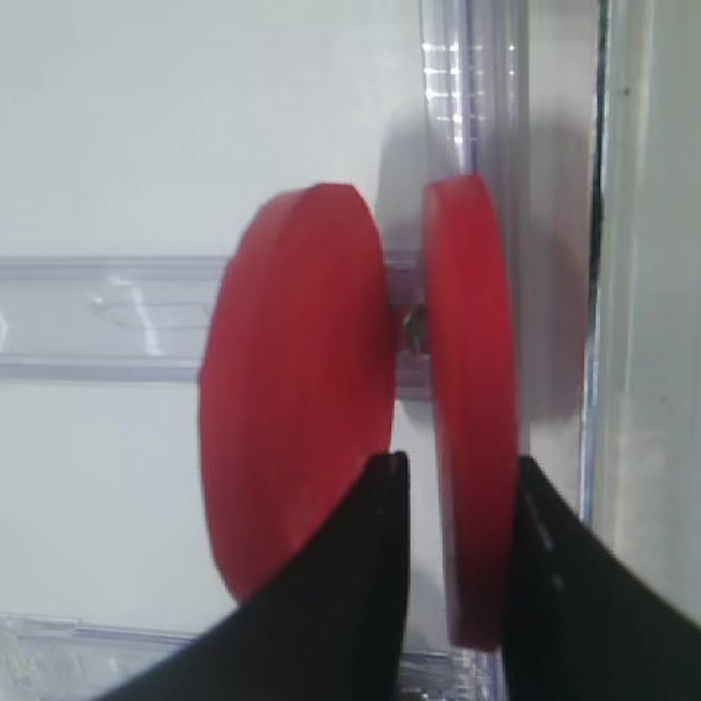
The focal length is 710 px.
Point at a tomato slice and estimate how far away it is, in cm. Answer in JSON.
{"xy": [469, 323], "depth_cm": 9.2}
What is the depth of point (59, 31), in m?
0.163
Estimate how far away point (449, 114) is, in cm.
15.7
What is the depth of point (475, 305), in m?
0.093
